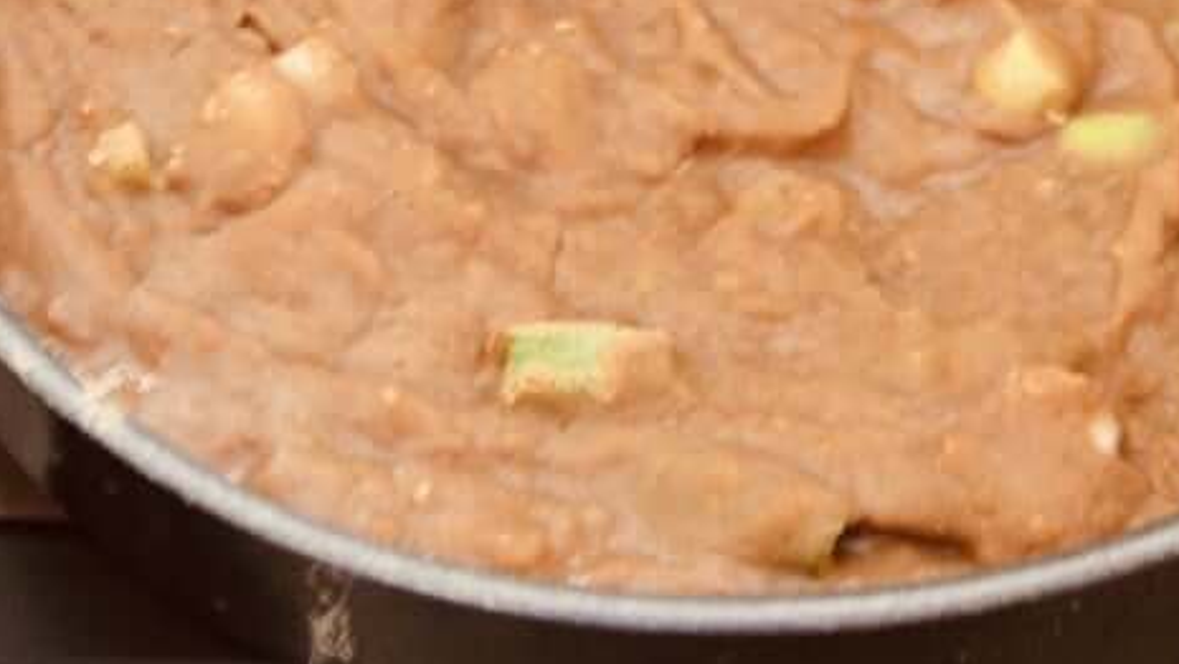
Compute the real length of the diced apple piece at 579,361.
Estimated 1.9 centimeters.
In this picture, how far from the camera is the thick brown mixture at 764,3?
The depth is 52.7 centimeters.
